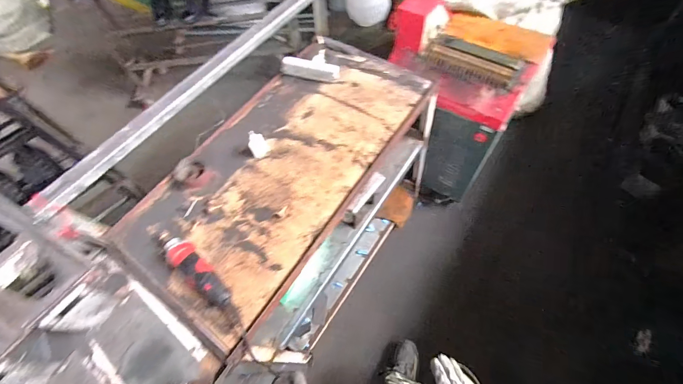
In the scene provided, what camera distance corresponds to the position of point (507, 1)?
3.966ft

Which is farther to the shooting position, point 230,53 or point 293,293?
point 293,293

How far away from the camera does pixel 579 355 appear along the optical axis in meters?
1.242

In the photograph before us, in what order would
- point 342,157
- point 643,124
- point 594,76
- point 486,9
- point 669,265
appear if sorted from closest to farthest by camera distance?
point 342,157 → point 486,9 → point 669,265 → point 643,124 → point 594,76

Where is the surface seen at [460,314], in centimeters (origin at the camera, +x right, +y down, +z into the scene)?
(63.6, 65.1, 157.8)

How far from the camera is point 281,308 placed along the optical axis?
927 millimetres

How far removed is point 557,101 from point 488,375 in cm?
181.3

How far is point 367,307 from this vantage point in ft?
4.807

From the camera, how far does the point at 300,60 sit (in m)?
1.014

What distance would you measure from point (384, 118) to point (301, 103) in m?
0.287

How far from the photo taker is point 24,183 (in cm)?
96.9

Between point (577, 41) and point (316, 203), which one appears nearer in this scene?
point (316, 203)

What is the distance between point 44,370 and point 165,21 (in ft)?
5.940

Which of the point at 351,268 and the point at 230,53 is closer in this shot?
the point at 230,53

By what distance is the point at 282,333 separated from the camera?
3.019 feet

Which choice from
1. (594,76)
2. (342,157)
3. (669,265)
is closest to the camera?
(342,157)

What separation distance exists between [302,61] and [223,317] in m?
0.820

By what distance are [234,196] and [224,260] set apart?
0.192m

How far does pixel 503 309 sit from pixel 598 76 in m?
1.653

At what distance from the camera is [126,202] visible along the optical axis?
1.170 metres

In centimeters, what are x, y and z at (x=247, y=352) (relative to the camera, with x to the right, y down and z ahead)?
(-21.7, 37.2, 68.7)

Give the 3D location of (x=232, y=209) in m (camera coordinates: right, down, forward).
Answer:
(-0.305, 0.050, 0.831)

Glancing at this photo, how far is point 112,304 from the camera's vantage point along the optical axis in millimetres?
726
